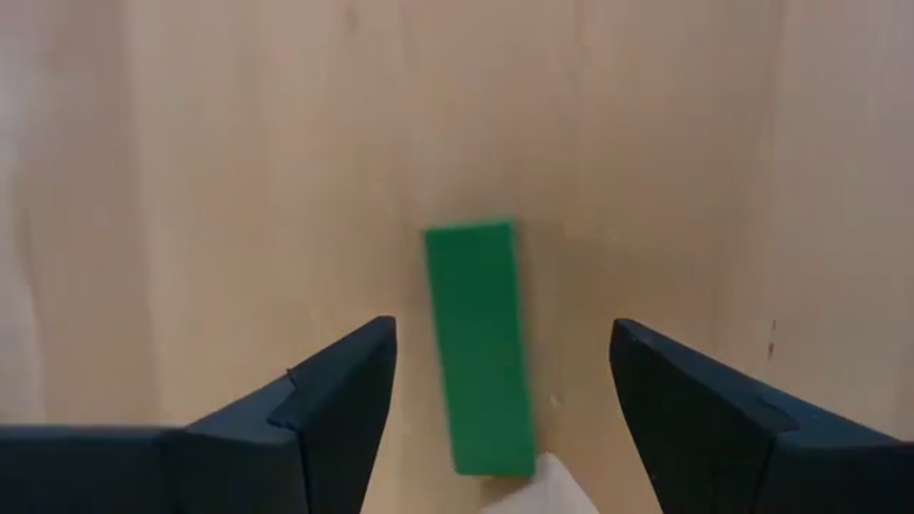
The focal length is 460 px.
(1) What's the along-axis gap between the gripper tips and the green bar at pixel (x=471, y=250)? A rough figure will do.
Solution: About 3 cm.
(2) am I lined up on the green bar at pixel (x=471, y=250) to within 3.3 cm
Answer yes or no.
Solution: Yes.
